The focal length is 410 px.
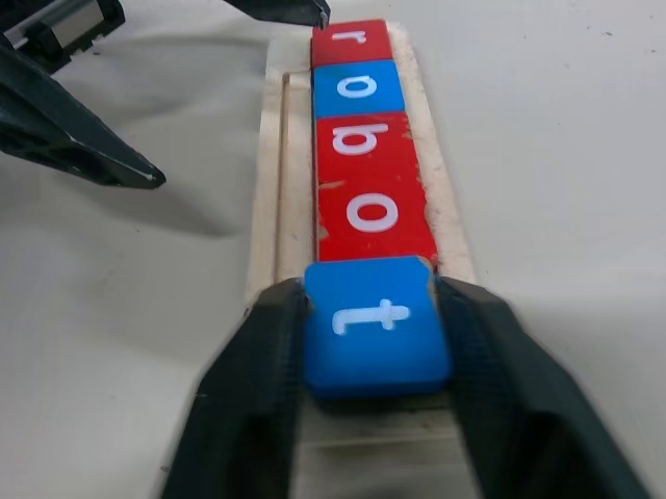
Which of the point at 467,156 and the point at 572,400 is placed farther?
the point at 467,156

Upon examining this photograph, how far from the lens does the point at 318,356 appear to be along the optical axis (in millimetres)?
84

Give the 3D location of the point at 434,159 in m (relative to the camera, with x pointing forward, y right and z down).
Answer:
(0.134, 0.035, -0.029)

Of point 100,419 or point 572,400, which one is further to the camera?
point 100,419

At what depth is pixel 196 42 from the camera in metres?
0.19

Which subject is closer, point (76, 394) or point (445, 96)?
point (76, 394)

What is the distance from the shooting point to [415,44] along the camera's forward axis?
18.0cm

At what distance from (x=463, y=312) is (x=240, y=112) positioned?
0.12 m

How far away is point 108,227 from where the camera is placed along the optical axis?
13.4cm

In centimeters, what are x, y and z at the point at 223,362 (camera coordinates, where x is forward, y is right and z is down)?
(6.7, -1.7, 1.8)

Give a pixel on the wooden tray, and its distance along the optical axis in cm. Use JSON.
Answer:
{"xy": [274, 187], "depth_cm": 13.0}

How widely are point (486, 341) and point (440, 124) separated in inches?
3.98

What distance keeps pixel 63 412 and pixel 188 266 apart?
4.8 centimetres

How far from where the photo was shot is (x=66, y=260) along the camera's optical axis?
0.13m

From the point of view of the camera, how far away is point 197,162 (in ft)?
0.48

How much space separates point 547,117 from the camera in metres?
0.14

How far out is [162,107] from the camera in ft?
0.55

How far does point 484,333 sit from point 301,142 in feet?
0.31
